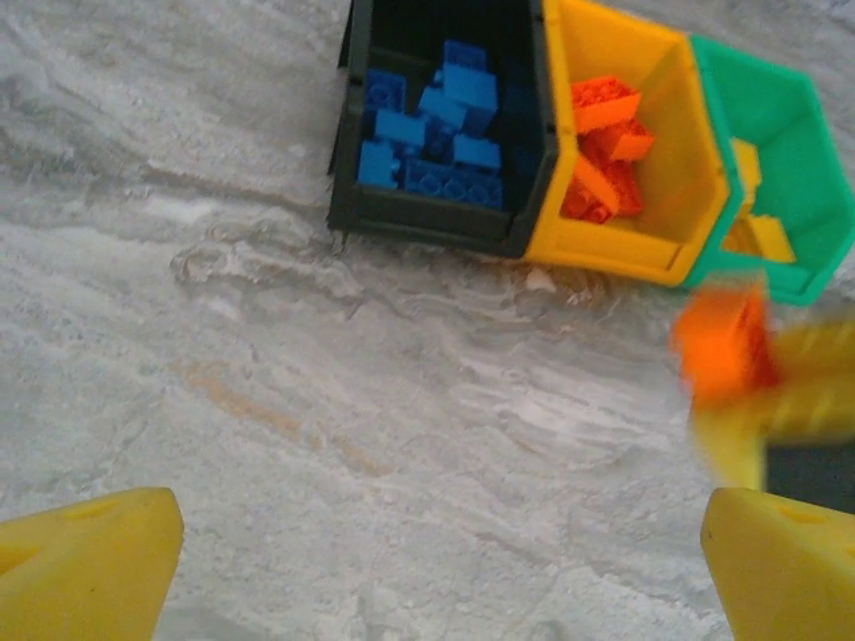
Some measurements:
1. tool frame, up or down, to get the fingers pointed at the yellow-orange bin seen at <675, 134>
up
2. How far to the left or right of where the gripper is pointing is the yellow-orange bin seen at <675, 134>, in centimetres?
16 cm right
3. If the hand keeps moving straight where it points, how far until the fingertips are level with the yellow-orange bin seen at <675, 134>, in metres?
roughly 0.32 m
